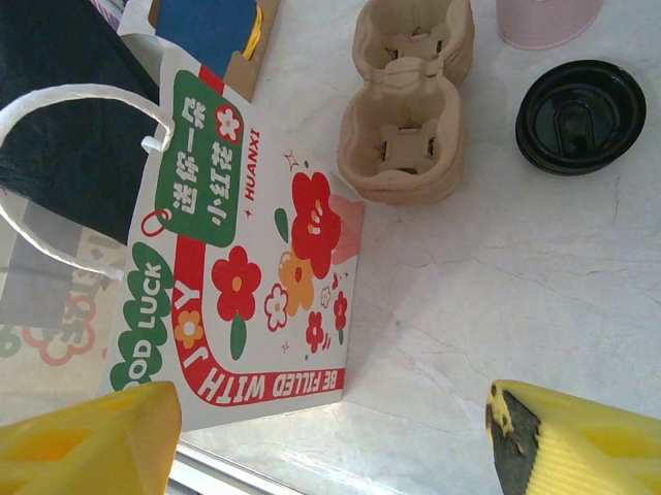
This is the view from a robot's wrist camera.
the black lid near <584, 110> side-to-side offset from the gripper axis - 217 millimetres to the right
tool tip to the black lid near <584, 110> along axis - 292 millimetres
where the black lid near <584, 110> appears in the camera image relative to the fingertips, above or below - above
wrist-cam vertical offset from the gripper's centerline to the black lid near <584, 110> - 27 millimetres up
